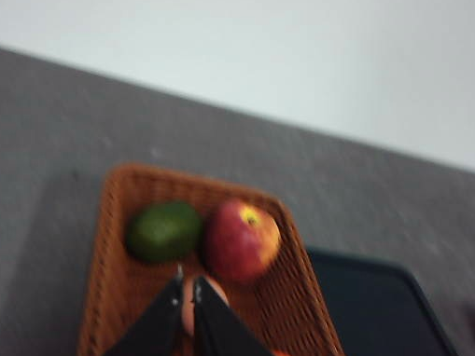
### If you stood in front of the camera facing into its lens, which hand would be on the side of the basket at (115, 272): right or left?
right

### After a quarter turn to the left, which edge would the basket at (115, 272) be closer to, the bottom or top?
bottom

